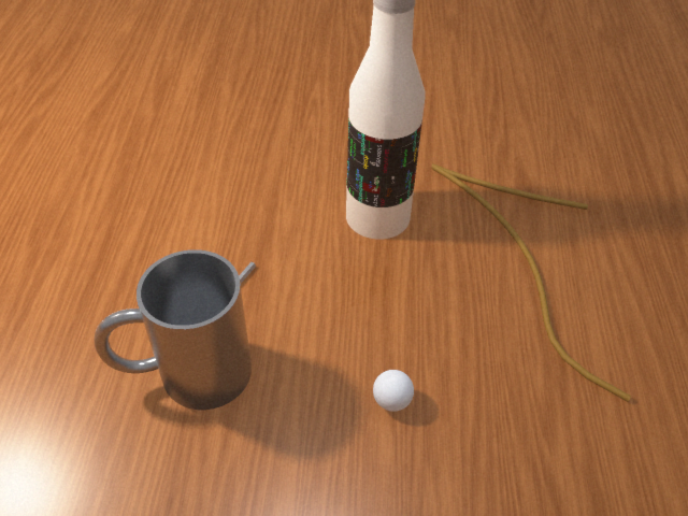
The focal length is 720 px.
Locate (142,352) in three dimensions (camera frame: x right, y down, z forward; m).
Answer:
(-0.159, 0.074, 0.566)

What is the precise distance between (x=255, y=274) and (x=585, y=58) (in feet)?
1.634

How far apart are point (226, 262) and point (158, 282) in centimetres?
5.1

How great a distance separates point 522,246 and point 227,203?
0.275m

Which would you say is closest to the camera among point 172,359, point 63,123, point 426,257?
point 172,359

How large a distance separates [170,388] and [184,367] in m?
0.044

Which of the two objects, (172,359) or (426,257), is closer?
(172,359)

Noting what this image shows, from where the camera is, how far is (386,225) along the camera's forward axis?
639mm

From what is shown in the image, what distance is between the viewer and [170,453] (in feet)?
1.674

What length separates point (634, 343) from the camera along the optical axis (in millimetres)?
581

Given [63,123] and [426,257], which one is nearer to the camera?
[426,257]

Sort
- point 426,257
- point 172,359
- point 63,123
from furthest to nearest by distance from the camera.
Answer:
point 63,123 > point 426,257 > point 172,359

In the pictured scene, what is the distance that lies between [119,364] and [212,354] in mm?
78

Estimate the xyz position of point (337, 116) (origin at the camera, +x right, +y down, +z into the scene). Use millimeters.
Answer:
(-8, -151, 770)

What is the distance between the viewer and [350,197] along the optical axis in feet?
2.082

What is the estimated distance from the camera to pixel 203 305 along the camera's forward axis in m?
0.546

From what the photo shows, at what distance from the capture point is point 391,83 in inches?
21.14

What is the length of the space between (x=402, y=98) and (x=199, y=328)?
0.231 m

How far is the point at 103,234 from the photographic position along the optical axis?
0.649m

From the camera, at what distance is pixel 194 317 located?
0.554 meters

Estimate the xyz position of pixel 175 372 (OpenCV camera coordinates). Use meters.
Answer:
(-0.117, 0.079, 0.499)

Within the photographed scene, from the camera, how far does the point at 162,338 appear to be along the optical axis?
0.470 m
